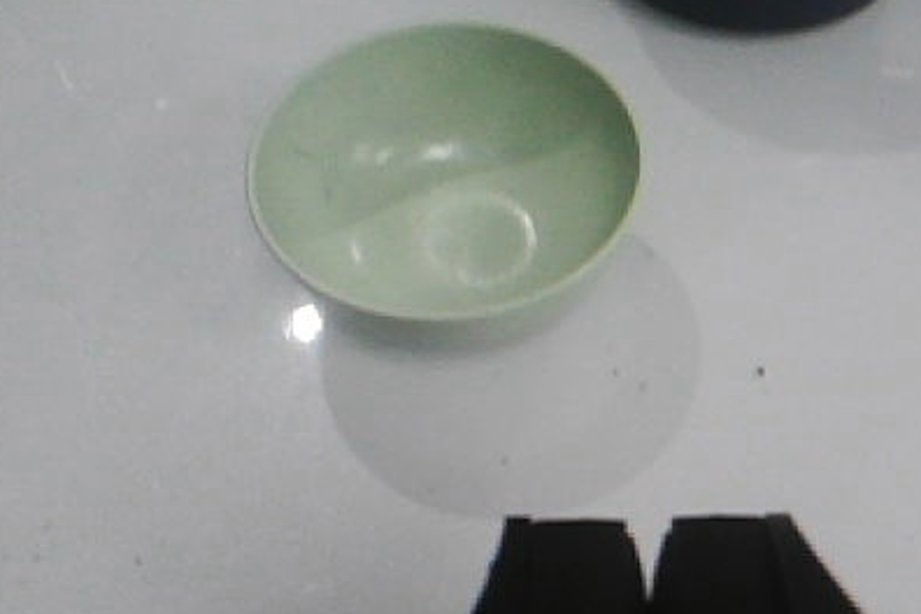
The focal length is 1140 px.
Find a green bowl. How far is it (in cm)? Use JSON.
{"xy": [445, 175], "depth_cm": 46.3}
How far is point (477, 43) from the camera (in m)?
0.438
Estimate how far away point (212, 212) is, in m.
0.448
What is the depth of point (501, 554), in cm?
10.7
